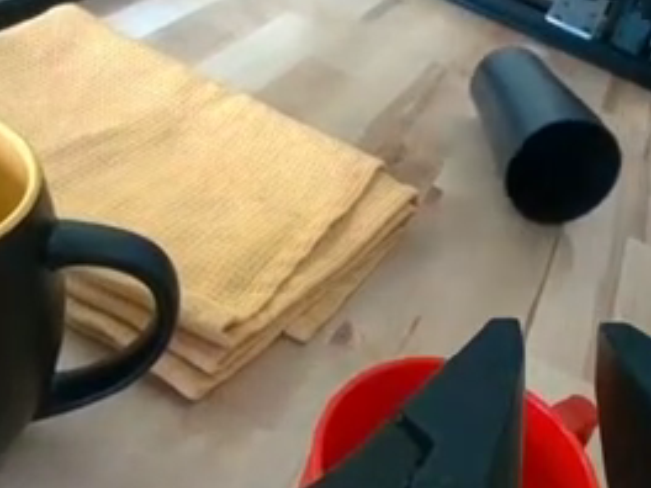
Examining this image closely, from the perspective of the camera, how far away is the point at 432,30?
0.654m

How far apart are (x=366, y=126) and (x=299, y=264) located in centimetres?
16.3

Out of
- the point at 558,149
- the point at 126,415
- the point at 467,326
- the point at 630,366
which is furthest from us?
the point at 558,149

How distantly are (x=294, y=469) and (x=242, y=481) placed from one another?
23 mm

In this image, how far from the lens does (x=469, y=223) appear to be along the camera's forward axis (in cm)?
46.4

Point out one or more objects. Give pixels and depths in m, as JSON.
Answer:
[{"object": "orange cloth", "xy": [176, 195], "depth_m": 0.412}]

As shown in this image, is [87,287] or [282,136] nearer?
[87,287]

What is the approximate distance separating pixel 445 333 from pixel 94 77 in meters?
0.243

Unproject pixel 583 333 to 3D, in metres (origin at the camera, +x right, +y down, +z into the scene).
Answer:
(0.137, 0.049, 0.412)

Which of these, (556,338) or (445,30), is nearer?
(556,338)

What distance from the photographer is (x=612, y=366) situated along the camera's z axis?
0.090 metres

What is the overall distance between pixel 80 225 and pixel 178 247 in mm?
131

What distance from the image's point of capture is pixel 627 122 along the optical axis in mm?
611

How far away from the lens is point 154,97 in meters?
0.470

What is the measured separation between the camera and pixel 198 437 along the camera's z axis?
1.026 feet

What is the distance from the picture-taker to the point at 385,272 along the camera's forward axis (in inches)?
16.39

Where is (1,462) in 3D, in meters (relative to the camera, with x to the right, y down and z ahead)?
(-0.106, 0.073, 0.297)

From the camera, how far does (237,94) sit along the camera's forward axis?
19.07 inches
